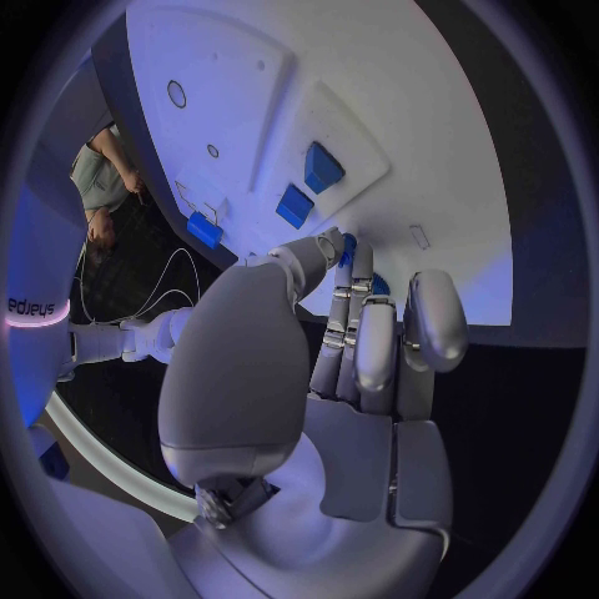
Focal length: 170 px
How wide does the hand have to open to take the small blue block at (293, 206)?
1) 1.4 inches
2) 0.8 inches
2
How far does the small blue block at (293, 206) lie from the point of view of this shot?
1) 8.2 inches
2) 4.3 inches
2
